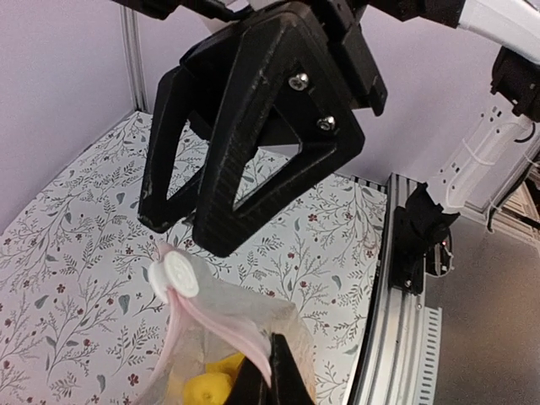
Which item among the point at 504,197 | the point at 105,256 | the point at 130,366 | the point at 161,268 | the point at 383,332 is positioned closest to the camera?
the point at 161,268

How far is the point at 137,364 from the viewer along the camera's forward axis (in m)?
0.330

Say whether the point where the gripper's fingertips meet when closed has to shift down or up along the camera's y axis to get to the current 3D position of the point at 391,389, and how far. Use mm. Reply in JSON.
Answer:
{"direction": "down", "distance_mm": 230}

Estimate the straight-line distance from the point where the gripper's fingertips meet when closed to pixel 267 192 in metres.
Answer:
0.054

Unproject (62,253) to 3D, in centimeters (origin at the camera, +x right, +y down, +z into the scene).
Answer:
(-37.1, 9.9, 42.4)

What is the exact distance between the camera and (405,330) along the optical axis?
1.317ft

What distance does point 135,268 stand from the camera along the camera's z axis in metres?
0.431

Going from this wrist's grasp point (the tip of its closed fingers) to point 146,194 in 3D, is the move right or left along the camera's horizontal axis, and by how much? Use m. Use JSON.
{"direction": "left", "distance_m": 0.053}

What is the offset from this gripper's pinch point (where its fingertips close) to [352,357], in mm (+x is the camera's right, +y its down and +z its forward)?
(125, 183, 276)

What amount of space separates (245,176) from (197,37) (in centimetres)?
35.5

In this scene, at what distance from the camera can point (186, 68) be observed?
0.128 m

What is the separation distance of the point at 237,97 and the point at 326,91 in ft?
0.109

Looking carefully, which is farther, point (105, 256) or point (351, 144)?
point (105, 256)

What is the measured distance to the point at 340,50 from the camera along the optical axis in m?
0.093

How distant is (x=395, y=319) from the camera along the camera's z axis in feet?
1.362

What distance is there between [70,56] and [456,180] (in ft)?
2.548

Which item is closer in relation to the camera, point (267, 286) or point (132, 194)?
point (267, 286)

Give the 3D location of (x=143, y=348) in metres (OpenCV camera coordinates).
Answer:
(-0.178, 0.214, 0.346)

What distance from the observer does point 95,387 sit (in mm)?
292

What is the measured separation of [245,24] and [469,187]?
0.395m

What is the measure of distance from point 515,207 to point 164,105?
3.142 feet

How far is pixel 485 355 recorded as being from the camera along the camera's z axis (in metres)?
0.364

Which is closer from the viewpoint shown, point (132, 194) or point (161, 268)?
point (161, 268)

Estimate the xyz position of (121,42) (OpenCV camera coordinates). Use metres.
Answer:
(-0.384, -0.409, 0.610)

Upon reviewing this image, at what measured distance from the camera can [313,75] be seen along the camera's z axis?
9.1cm

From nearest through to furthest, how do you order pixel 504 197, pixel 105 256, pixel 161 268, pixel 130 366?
pixel 161 268 < pixel 130 366 < pixel 105 256 < pixel 504 197

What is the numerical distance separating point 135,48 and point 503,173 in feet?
3.250
